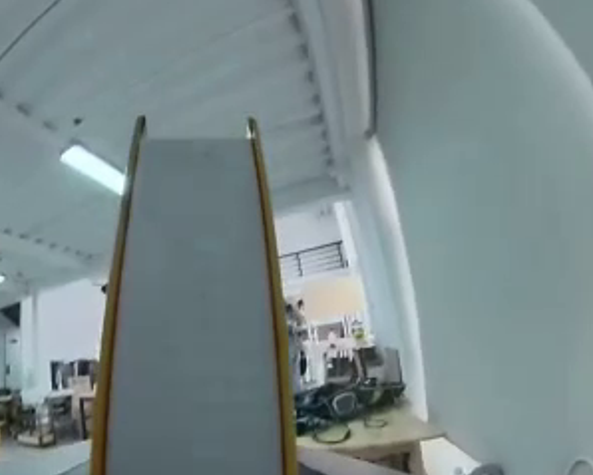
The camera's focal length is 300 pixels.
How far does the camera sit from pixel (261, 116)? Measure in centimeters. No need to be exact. 230 cm.
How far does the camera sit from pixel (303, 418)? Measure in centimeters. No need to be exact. 125 cm.
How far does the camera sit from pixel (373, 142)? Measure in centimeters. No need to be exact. 228 cm.
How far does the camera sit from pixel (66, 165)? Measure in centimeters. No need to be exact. 203 cm.
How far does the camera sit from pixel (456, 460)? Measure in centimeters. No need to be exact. 126 cm.
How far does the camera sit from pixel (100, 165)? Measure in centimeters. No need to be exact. 176 cm.
